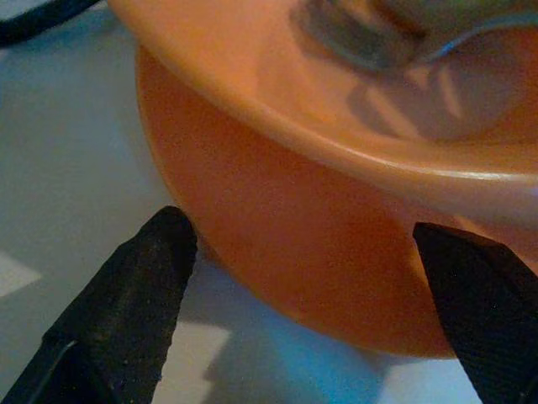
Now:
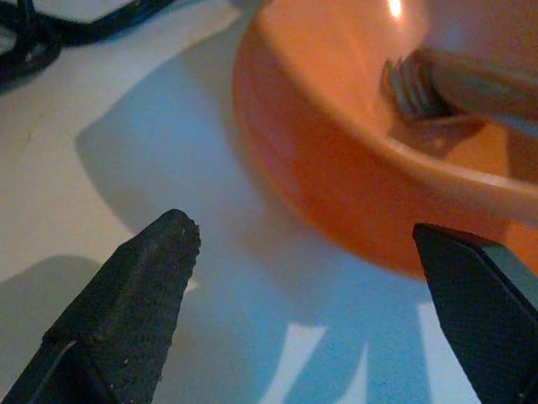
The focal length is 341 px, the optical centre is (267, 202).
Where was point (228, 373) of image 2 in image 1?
out of view
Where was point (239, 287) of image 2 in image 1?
hidden
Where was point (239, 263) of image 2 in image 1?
hidden
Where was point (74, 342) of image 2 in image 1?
on the gripper
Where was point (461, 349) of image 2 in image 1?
on the gripper
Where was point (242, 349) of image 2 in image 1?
out of view
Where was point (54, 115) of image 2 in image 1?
out of view
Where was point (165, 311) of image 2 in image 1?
on the gripper
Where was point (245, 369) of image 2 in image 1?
out of view
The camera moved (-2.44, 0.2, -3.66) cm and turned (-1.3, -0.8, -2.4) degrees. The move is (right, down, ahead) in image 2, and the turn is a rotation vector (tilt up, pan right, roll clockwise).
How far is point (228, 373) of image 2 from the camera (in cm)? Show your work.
In image 1: out of view, so can't triangulate
Depth ≈ 11.5 cm
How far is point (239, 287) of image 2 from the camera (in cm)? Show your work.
In image 1: hidden, so can't triangulate
Depth ≈ 13.1 cm
